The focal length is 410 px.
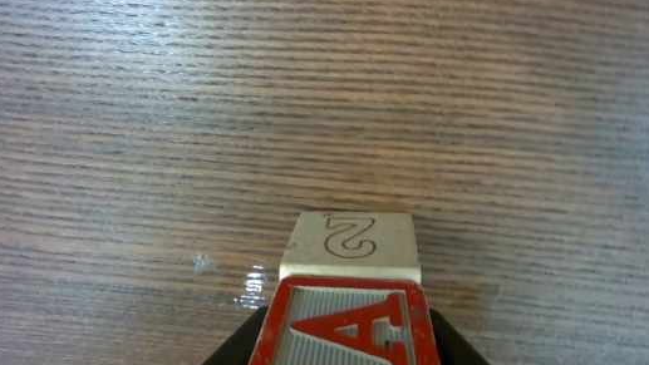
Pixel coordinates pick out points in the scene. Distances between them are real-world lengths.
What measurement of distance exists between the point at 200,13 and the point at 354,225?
65 millimetres

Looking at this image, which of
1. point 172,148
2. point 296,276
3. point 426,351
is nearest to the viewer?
point 426,351

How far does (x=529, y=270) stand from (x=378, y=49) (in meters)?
0.07

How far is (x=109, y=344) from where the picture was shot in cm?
14.0

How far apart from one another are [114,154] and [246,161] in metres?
0.04

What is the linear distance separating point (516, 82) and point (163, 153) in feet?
0.31

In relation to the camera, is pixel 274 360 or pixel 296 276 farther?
pixel 296 276

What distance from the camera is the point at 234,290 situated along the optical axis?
0.13m

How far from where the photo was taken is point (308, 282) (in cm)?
8.7

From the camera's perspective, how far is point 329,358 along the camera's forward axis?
0.226ft

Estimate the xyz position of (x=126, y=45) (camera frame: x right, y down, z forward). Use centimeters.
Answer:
(-5.0, -3.5, 10.6)

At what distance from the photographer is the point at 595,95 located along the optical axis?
0.312 feet

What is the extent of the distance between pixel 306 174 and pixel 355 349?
0.171ft

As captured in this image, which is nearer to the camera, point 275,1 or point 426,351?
point 426,351

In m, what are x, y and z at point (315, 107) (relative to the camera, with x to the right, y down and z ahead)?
(-0.002, -0.019, 0.105)

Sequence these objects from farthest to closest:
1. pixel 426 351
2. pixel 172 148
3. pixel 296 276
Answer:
1. pixel 172 148
2. pixel 296 276
3. pixel 426 351

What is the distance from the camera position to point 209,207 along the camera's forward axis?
118mm

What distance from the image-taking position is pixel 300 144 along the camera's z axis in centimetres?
10.9

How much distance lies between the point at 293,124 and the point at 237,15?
1.16 inches

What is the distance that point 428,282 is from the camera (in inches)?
4.65

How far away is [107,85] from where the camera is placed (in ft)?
0.36

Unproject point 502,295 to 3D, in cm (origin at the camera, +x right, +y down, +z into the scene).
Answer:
(5.2, 3.3, 11.6)
